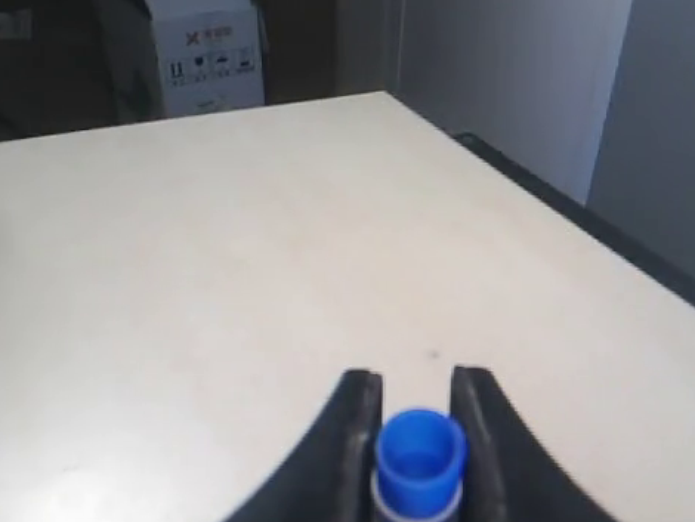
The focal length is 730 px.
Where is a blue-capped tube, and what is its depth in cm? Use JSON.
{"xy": [420, 445], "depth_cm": 9.8}
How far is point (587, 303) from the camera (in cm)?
52.2
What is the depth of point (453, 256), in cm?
55.8
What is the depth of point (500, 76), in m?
1.232
